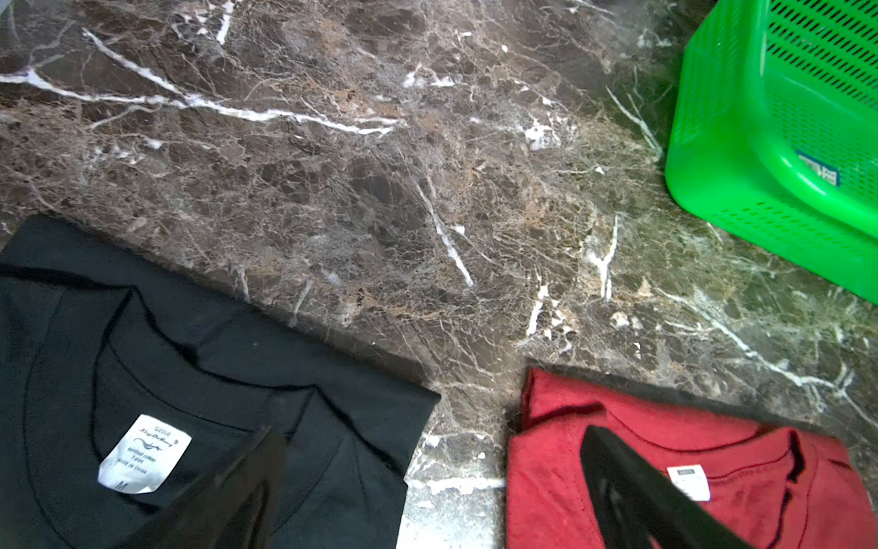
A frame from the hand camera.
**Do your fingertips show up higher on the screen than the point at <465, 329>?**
no

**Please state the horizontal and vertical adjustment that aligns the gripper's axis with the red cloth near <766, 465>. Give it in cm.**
right by 23.9 centimeters and down by 13.0 centimeters

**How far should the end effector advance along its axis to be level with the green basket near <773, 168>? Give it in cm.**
12.5 centimeters

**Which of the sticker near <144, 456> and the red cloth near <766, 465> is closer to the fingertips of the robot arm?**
the sticker

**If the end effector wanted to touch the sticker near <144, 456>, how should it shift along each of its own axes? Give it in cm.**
left by 15.2 centimeters, down by 6.9 centimeters and forward by 4.0 centimeters

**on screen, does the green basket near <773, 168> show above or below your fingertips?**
above

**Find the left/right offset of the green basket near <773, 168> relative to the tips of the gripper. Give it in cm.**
right by 20.3 centimeters

